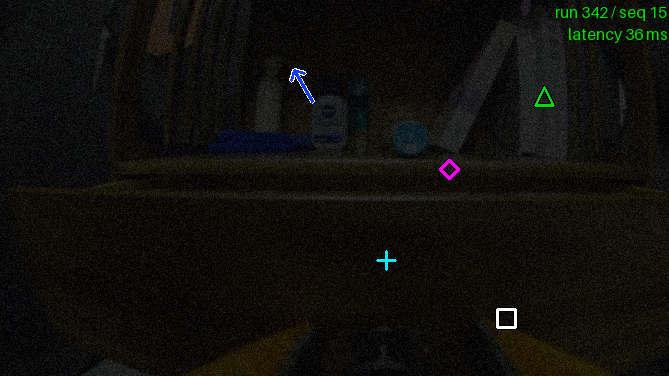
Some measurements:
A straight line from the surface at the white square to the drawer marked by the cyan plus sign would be 2.7 inches long.
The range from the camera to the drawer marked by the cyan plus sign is 5.1 inches.
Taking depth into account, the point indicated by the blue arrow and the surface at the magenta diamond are 17.4 inches apart.
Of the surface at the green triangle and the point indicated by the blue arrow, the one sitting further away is the point indicated by the blue arrow.
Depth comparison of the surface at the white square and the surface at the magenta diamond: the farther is the surface at the magenta diamond.
